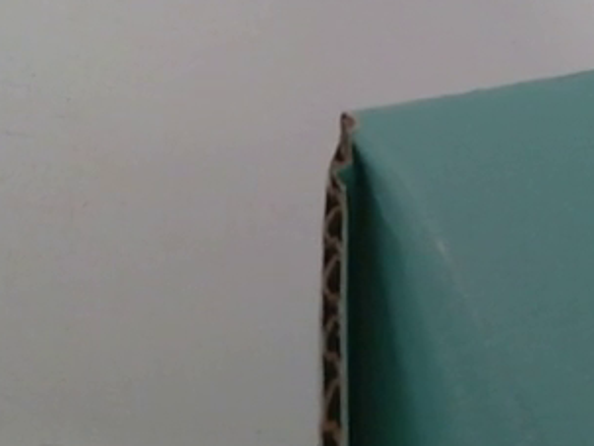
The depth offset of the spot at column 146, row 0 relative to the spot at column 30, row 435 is 35 millimeters.
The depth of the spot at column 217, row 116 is 190 millimeters.
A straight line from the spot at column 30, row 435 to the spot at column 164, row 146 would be 70 millimeters long.
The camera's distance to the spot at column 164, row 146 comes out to 184 millimeters.
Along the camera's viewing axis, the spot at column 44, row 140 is 176 millimeters out.
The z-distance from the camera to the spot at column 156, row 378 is 169 millimeters.
